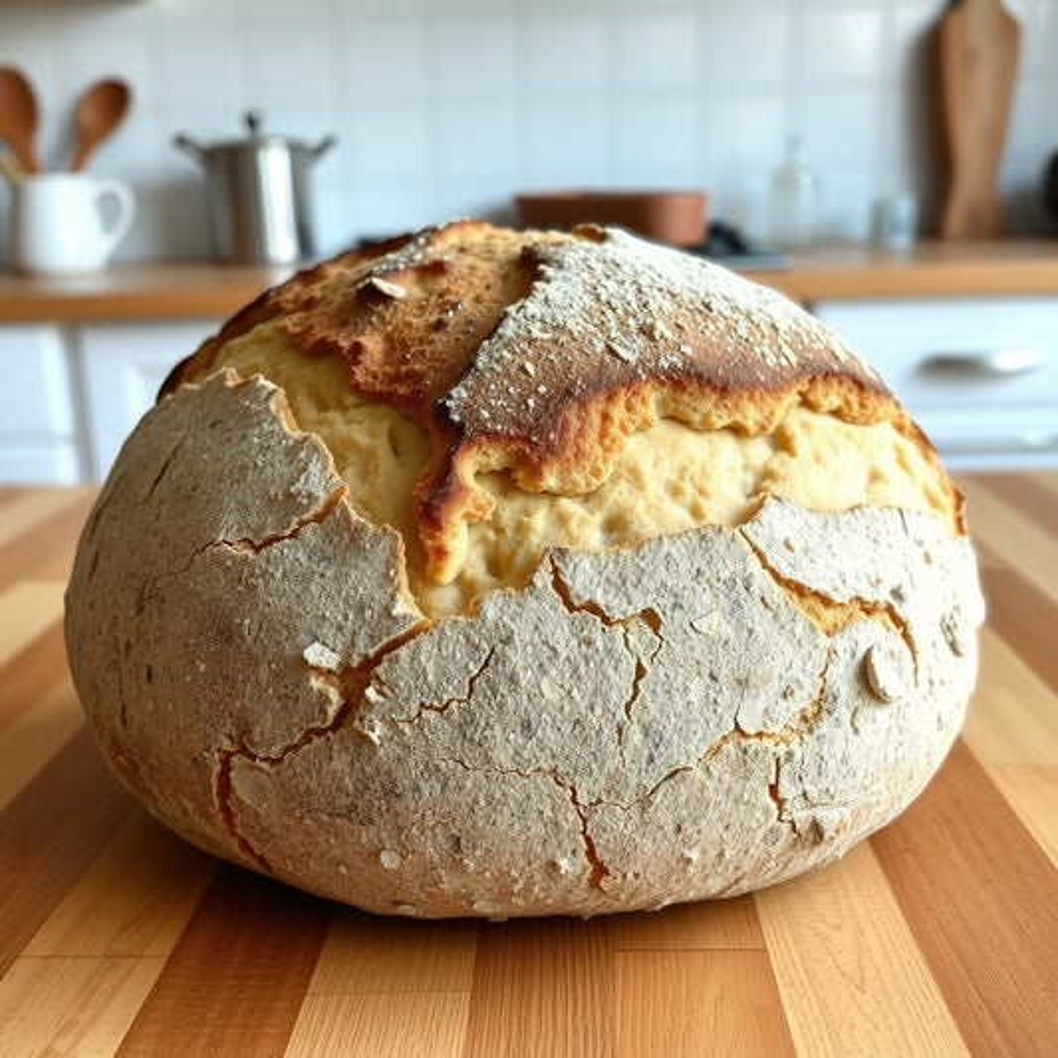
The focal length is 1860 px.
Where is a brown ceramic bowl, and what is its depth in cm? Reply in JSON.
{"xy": [622, 213], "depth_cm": 221.5}
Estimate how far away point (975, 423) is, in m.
2.064
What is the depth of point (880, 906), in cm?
106.4
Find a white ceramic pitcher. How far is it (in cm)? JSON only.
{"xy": [68, 223], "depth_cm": 233.7}
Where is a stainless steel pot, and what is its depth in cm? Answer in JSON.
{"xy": [259, 195], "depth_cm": 234.1}
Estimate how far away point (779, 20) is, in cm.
243.2
